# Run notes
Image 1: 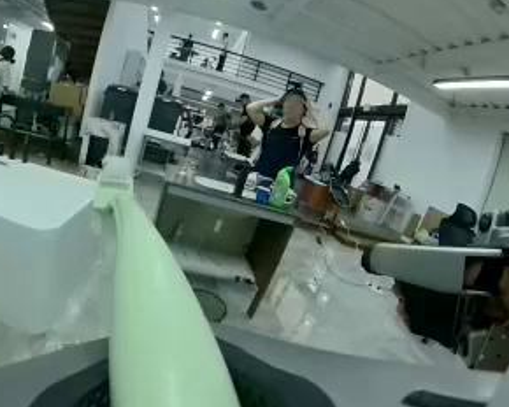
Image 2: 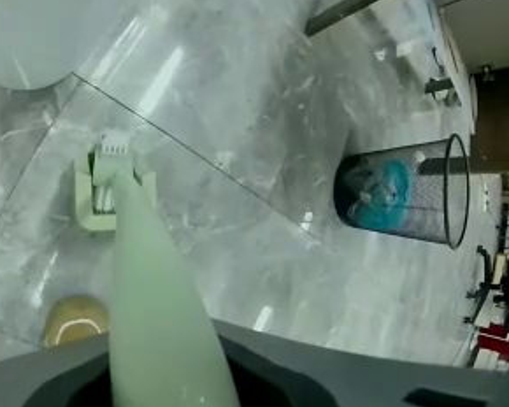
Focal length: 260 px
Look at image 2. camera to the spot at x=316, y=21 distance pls Maybe 0.58 meters.
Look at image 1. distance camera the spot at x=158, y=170 Around 3.60 meters.
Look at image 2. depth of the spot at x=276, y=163 Somewhere near 0.56 meters.
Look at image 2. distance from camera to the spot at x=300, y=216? Depth: 0.62 meters.
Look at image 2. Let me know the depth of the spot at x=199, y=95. It's 0.44 meters away.
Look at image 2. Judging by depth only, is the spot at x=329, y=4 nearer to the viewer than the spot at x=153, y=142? Nope
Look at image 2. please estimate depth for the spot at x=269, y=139 About 0.55 meters.
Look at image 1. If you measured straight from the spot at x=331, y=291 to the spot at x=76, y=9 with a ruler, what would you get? Around 5.62 meters, point to point.
